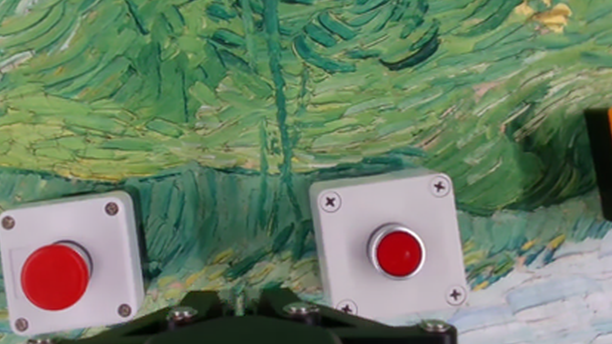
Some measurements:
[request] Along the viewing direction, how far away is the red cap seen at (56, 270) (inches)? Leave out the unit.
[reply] 13.7
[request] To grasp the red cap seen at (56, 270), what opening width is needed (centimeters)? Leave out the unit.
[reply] 3.5
